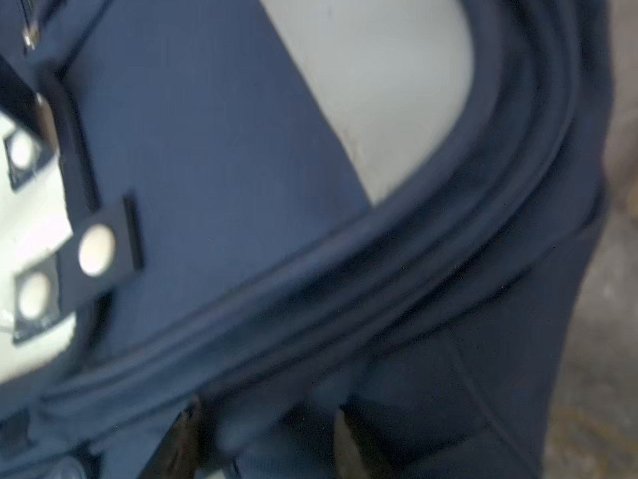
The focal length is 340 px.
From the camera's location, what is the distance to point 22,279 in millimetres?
105

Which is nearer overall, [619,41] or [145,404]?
[145,404]

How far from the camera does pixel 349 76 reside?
0.076 metres

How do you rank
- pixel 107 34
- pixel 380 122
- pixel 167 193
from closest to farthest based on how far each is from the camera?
pixel 380 122 → pixel 167 193 → pixel 107 34

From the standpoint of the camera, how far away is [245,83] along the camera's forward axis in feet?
0.291

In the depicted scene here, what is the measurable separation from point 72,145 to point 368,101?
10.7cm

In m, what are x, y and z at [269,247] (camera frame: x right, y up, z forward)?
(-0.013, -0.002, 0.080)

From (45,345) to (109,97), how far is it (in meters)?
0.084

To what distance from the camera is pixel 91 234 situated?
9.6cm

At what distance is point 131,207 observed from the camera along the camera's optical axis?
0.098 m

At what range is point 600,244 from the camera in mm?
116

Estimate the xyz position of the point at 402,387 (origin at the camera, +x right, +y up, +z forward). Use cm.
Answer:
(1.9, -3.3, 8.5)

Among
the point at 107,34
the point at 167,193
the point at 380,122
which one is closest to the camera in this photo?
the point at 380,122

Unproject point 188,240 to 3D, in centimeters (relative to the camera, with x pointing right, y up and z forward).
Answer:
(-3.7, 0.0, 8.9)

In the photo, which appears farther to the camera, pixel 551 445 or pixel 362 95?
pixel 551 445

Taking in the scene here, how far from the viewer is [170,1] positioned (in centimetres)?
10.3

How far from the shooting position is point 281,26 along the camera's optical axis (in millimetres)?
85

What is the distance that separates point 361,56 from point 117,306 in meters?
0.093

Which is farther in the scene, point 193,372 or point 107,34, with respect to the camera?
point 107,34

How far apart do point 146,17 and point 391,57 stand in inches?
3.54

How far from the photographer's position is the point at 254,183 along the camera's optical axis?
83mm

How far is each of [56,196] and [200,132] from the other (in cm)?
6.4
